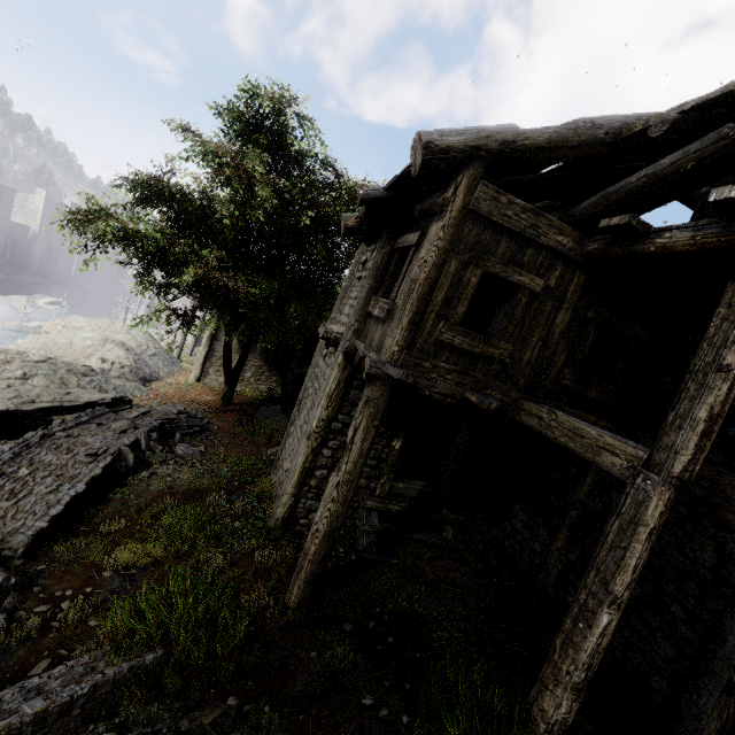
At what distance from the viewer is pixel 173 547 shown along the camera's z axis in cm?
693

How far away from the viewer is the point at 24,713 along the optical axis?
11.8ft

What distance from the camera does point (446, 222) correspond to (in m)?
5.33

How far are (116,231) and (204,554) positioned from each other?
10118mm

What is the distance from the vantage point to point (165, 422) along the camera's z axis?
43.8 ft

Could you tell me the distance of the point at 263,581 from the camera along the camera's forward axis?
6.19 m

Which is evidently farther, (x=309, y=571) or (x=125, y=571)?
(x=125, y=571)

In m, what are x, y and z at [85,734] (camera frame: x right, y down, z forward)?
(-2.94, 3.83, 3.84)

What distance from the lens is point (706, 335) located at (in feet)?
12.8

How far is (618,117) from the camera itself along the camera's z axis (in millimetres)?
5508

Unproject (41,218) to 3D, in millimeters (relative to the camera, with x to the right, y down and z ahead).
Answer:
(-49806, -22751, 56219)

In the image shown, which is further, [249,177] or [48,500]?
[249,177]

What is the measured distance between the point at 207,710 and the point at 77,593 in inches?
119

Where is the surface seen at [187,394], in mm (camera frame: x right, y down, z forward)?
(-9246, 1388, 18906)

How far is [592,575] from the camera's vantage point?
13.5ft

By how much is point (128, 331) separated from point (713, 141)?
27798mm

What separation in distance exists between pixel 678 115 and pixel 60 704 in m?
9.87

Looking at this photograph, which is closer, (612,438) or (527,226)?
(612,438)

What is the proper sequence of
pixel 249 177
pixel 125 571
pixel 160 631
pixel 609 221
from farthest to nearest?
pixel 249 177 > pixel 125 571 > pixel 609 221 > pixel 160 631

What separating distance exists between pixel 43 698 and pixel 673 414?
24.4 feet

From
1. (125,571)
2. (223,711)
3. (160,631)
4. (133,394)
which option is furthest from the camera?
(133,394)

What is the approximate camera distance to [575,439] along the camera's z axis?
4.90m

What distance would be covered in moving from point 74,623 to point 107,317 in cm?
5533
